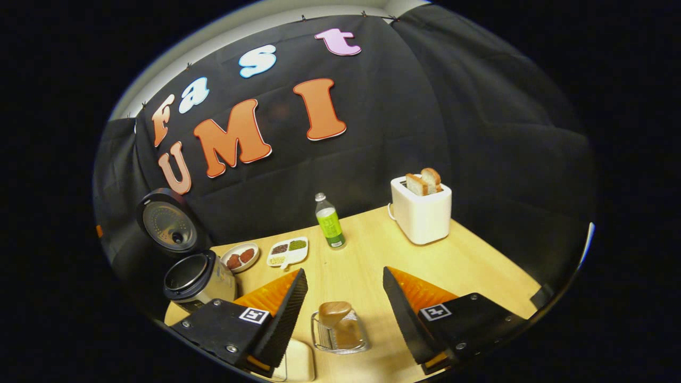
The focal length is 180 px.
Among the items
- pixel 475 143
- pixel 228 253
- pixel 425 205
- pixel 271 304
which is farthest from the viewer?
pixel 228 253

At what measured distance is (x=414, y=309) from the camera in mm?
69

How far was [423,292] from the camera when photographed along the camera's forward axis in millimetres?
86

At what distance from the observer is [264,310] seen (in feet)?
0.23

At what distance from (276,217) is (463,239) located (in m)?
0.74

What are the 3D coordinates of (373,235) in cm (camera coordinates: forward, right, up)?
(52.9, 10.0, -14.7)

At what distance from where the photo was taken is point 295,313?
0.311 feet

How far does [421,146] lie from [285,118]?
23.68 inches

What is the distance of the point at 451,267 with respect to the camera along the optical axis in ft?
0.95

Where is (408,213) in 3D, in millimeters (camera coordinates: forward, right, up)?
(406, 167, -50)

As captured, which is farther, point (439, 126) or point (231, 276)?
point (439, 126)

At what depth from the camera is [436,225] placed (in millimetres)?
369

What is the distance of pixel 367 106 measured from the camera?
600mm

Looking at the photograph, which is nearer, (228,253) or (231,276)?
(231,276)

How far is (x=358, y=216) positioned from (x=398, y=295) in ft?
2.00

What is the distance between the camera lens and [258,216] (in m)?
0.72

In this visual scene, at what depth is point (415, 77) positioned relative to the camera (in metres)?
0.55

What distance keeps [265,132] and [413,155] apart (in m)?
0.65

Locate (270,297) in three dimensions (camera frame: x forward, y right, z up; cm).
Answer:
(9.0, -5.1, -8.1)

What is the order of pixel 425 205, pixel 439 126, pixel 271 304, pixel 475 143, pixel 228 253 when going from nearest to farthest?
pixel 271 304 → pixel 425 205 → pixel 475 143 → pixel 228 253 → pixel 439 126

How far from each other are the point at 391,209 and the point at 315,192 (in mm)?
330

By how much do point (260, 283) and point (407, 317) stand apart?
1.651 ft

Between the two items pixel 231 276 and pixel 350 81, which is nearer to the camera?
pixel 231 276
